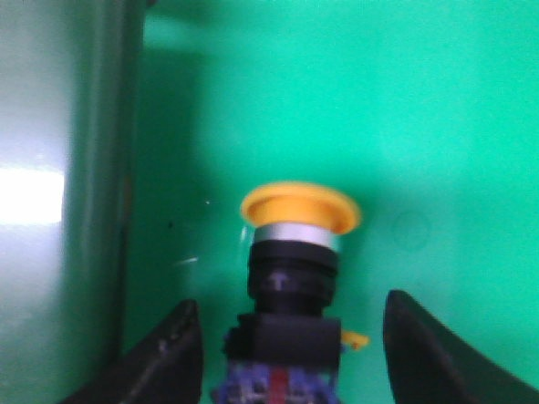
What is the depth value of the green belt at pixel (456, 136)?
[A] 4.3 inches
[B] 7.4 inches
B
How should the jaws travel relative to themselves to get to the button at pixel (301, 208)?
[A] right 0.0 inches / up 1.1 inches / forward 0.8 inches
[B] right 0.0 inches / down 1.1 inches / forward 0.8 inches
A
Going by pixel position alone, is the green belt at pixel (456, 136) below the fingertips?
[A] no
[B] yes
A
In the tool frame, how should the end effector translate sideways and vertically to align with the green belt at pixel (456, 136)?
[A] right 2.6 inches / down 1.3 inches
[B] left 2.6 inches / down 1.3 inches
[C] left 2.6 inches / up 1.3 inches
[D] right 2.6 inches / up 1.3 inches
D
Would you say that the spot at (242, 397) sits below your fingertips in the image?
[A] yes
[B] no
A
